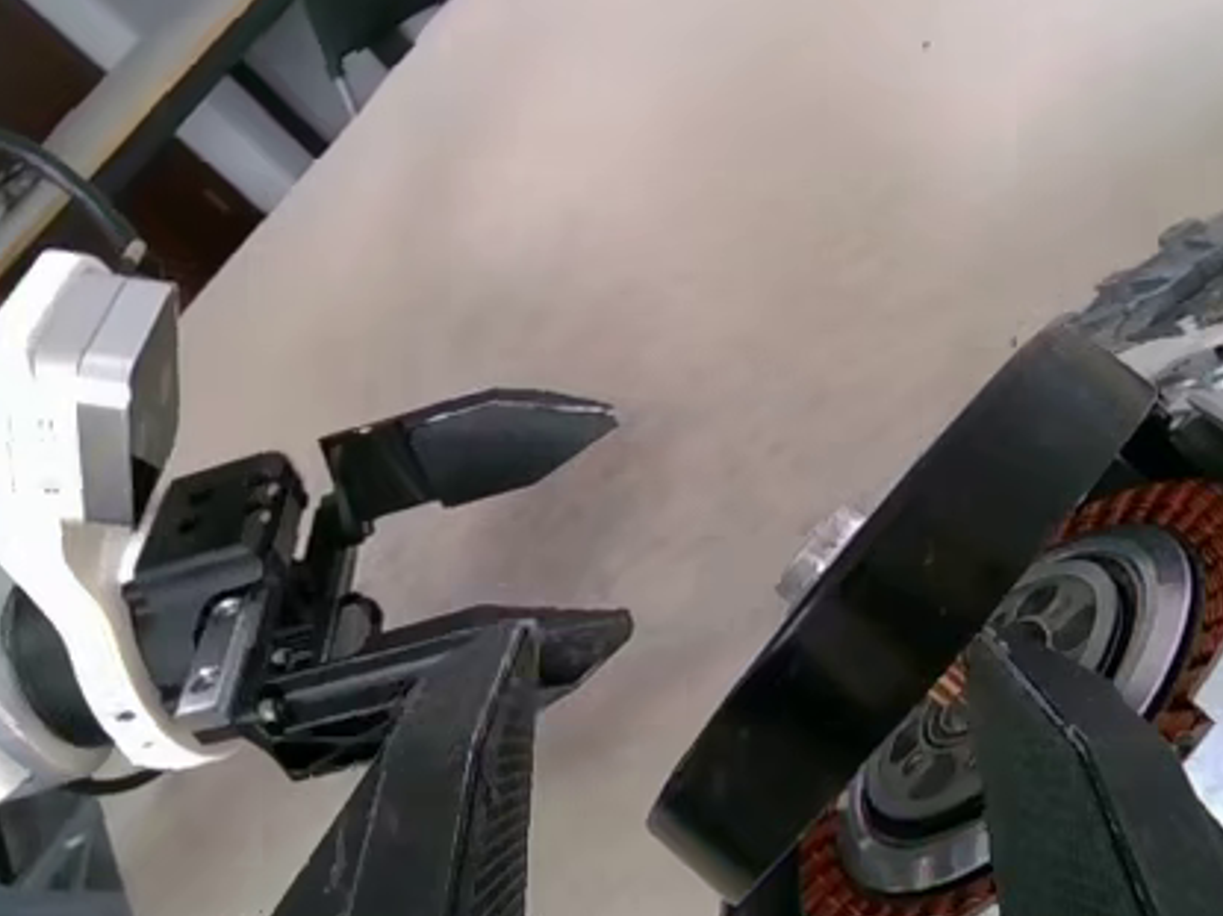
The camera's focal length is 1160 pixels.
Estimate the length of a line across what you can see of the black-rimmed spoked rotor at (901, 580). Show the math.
True size ≈ 6.7 cm
Edges: (678, 853), (1094, 345)
Apparent size = √((1094 − 678)² + (853 − 345)²) = 657 px
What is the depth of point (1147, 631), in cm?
12.0
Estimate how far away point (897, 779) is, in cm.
14.9
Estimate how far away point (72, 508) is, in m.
0.22
